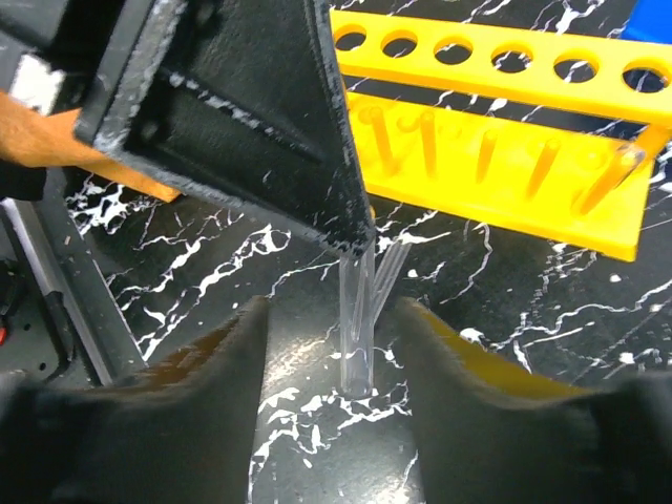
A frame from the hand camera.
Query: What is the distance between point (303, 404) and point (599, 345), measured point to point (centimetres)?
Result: approx. 18.8 cm
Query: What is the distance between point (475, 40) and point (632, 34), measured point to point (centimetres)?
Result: approx. 14.9 cm
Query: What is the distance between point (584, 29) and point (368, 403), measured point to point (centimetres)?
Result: approx. 32.6 cm
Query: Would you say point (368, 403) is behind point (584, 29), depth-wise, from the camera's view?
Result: no
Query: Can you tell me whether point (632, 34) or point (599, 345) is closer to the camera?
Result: point (599, 345)
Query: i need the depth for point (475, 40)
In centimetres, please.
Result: approx. 22.6 cm
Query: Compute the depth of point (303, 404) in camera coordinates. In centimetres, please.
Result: approx. 27.4 cm
